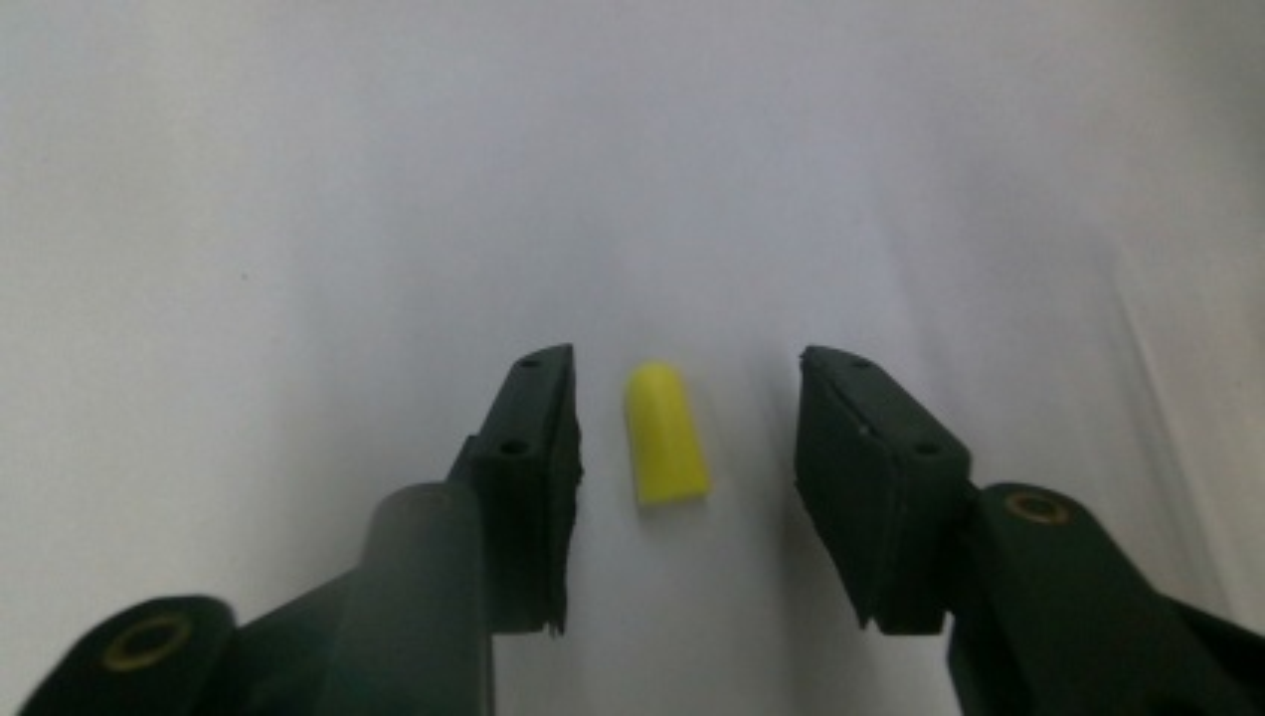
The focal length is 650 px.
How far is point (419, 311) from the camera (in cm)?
13.1
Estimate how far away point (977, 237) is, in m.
0.123
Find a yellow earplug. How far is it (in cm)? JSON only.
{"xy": [666, 434], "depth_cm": 11.2}
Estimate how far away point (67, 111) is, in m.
0.148
